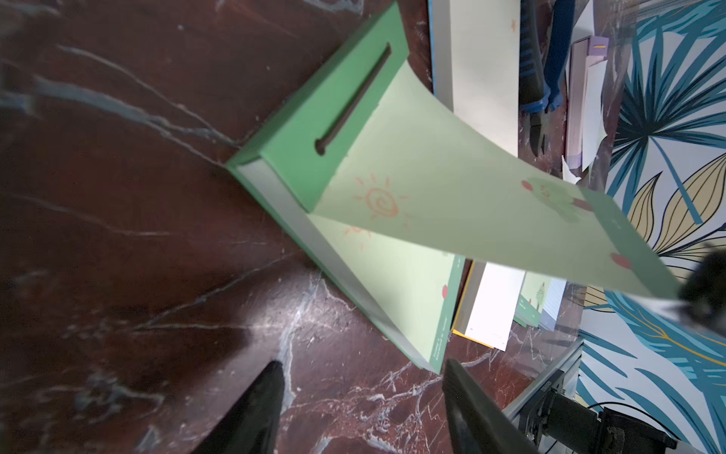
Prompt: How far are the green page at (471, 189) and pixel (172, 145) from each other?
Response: about 10.5 cm

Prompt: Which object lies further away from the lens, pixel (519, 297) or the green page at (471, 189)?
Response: pixel (519, 297)

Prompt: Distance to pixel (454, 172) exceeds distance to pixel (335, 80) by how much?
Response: about 2.5 cm

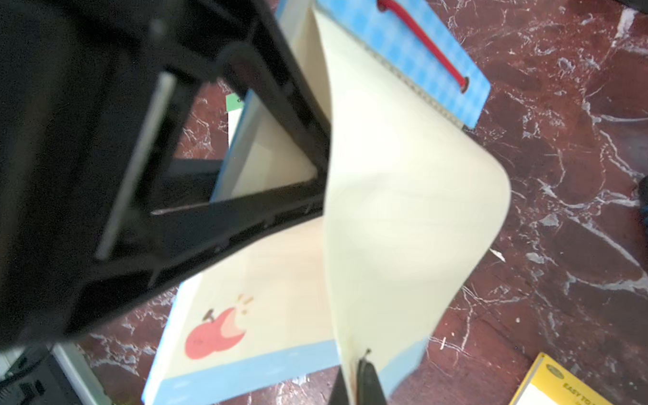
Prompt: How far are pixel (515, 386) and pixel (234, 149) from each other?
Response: about 25.2 cm

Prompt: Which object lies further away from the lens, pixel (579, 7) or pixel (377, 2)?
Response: pixel (579, 7)

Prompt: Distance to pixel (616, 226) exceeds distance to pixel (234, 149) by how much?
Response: about 14.5 cm

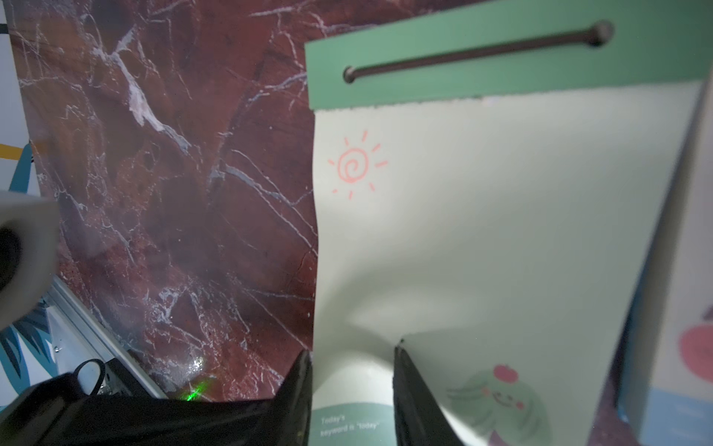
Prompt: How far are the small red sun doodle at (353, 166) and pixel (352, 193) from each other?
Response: about 0.9 cm

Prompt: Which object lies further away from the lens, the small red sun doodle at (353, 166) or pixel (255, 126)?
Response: pixel (255, 126)

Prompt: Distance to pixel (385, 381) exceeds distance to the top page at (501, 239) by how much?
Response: about 3.1 cm

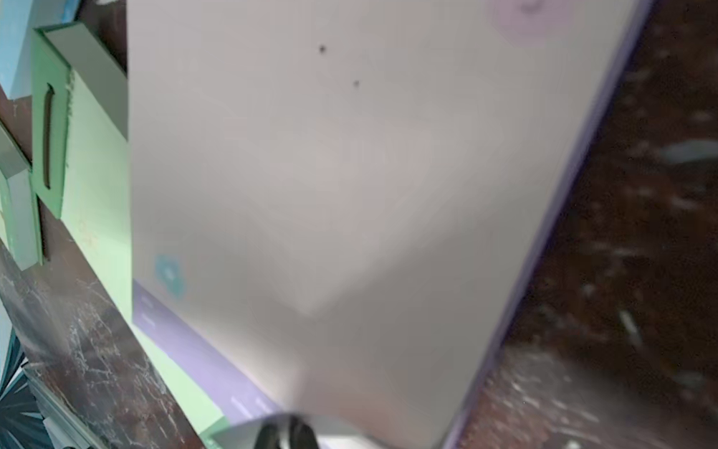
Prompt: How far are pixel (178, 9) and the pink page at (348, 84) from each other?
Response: about 3.8 cm

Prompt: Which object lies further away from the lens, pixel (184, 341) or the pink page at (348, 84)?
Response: pixel (184, 341)

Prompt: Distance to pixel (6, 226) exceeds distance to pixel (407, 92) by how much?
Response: about 20.9 cm

